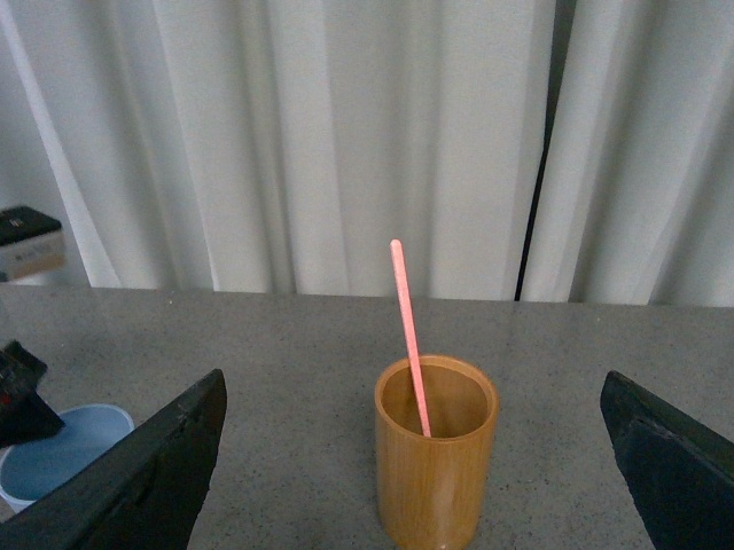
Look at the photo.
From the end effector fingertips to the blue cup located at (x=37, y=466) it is 32.9 cm.
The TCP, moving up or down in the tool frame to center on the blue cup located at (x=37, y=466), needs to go 19.4 cm down.
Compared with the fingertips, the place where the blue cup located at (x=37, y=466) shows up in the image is lower.
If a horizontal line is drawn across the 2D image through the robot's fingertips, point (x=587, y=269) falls above it.
